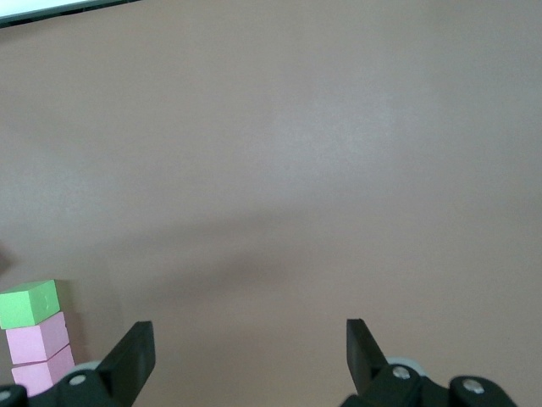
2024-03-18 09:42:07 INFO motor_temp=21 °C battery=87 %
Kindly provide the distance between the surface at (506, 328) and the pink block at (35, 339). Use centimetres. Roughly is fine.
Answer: 81 cm.
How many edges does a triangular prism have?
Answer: A triangular prism has nine edges.
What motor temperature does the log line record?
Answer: The log line records a motor temperature of 21 °C.
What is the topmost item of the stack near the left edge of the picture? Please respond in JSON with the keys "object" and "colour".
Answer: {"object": "block", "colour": "green"}
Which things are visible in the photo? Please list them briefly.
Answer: Green block, two pink blocks, black gripper fingers
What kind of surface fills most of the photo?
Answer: A plain, smooth beige-grey surface
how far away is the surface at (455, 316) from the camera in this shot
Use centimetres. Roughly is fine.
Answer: 58 cm.
